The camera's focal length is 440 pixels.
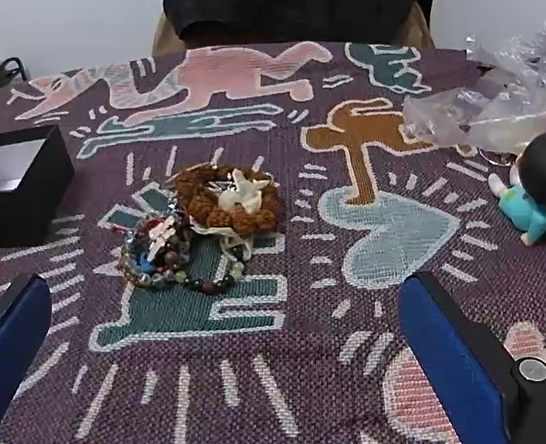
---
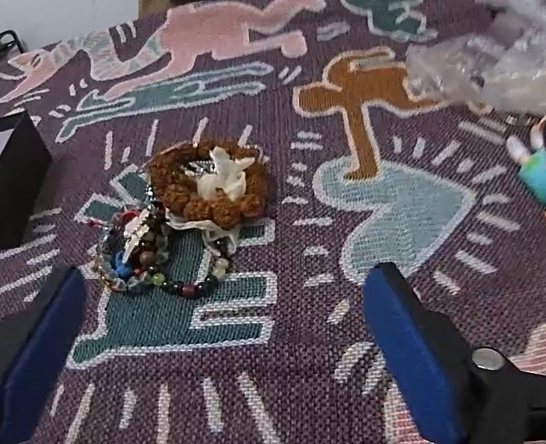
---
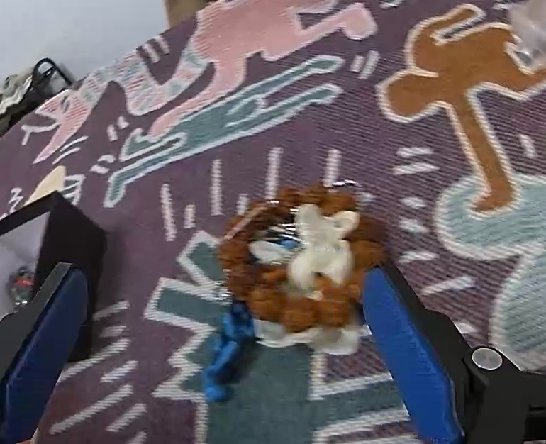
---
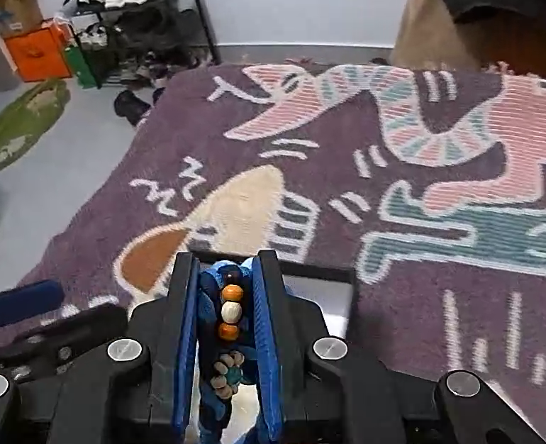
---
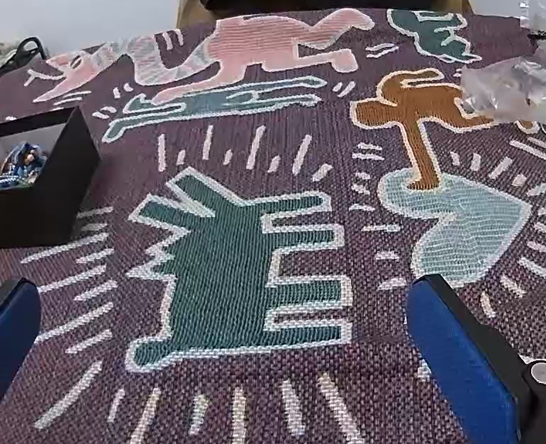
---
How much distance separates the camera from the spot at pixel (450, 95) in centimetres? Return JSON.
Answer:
{"estimate_cm": 38.6}
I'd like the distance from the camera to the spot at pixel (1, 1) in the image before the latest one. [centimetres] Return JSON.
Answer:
{"estimate_cm": 181.5}
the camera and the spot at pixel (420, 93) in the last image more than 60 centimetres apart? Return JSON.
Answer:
{"estimate": false}
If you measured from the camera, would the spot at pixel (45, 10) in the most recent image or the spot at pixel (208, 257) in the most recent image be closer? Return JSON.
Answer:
{"estimate": "spot at pixel (208, 257) in the most recent image"}
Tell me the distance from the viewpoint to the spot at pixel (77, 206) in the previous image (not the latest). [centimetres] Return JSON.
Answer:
{"estimate_cm": 149.3}
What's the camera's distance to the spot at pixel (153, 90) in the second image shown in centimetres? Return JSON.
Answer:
{"estimate_cm": 43.9}
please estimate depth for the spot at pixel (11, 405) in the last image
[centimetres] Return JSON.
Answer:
{"estimate_cm": 21.0}
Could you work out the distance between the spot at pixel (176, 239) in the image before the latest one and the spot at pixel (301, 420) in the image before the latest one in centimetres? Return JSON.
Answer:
{"estimate_cm": 29.0}
